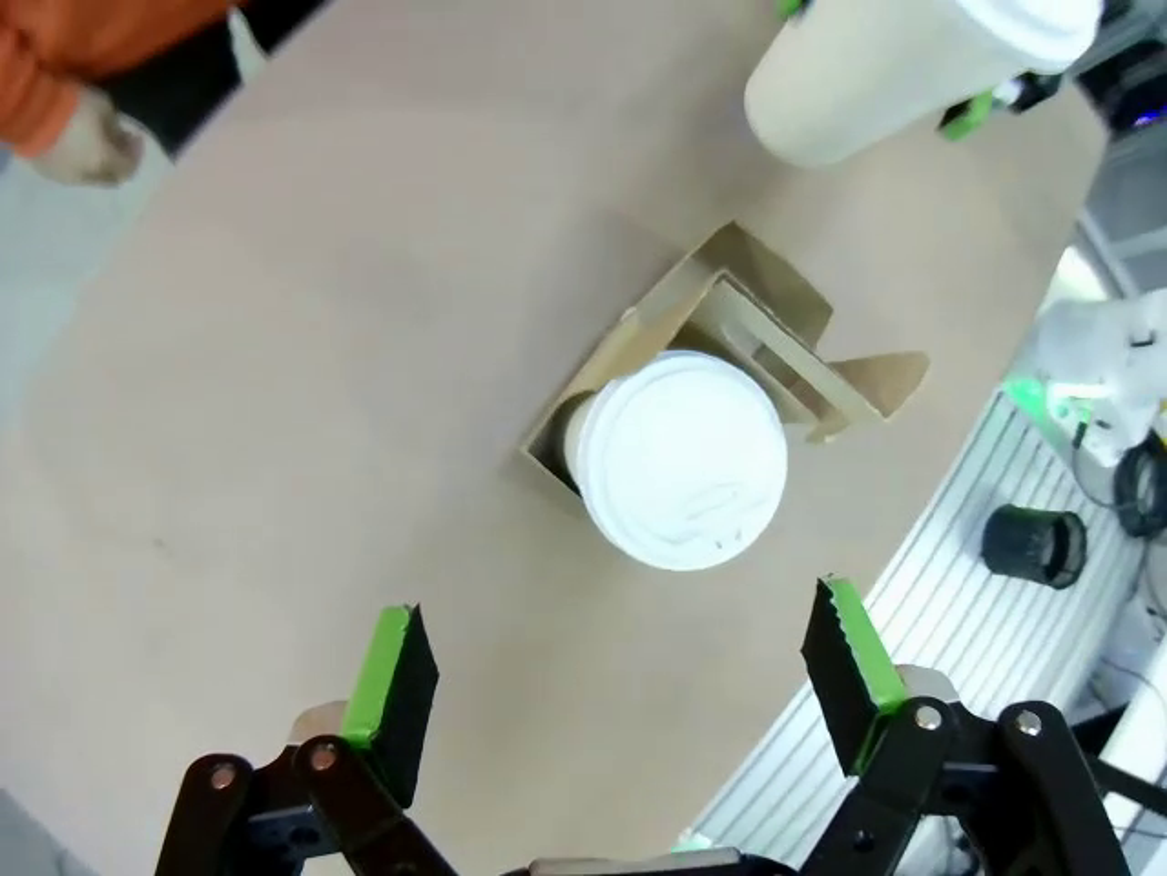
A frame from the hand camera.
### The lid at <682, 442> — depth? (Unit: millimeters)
269 mm

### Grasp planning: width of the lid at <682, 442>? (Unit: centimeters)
8.9 cm

